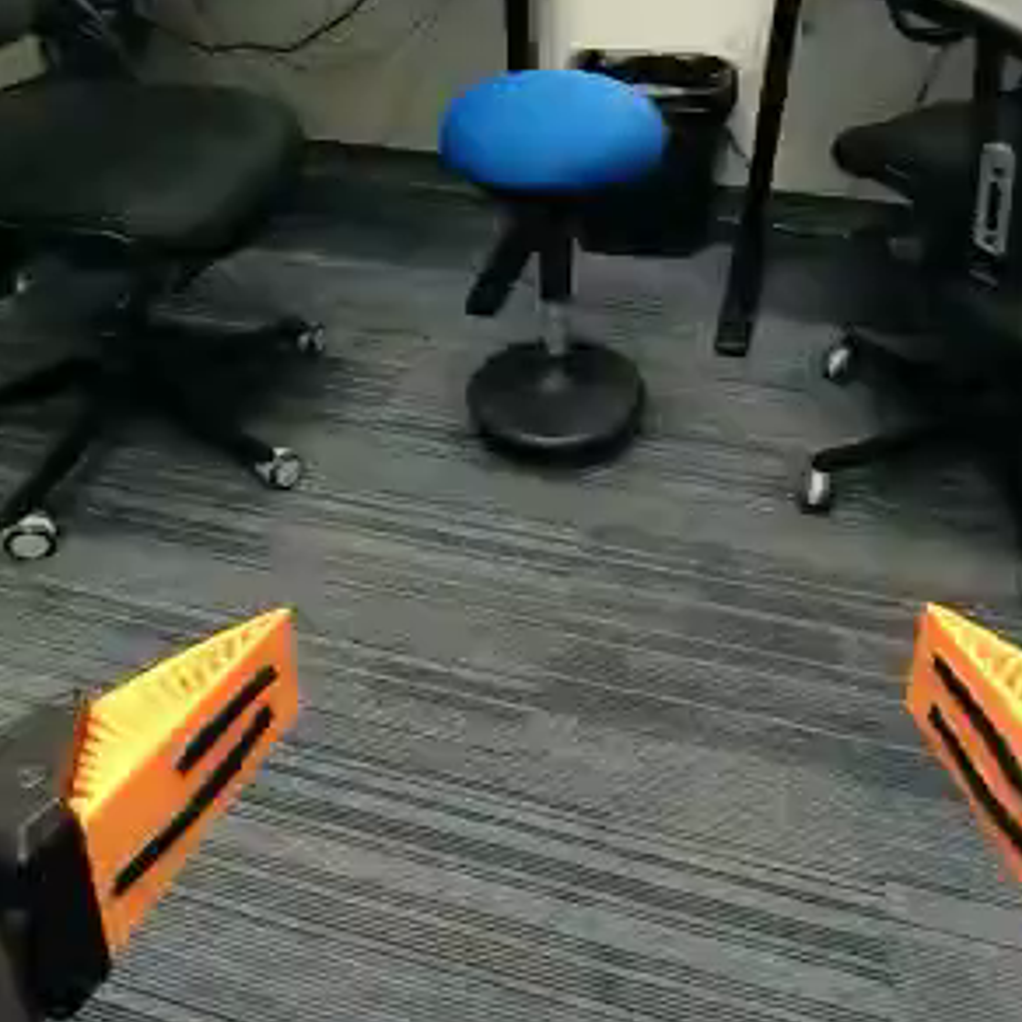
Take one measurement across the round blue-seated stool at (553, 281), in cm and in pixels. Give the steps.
Actual size ≈ 59.1 cm
Edge pixels: (553, 71), (553, 456)
Size in pixels = 456 - 71 = 385 px
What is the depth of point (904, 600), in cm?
125.1
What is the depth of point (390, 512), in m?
1.373
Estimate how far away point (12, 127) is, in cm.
116.4
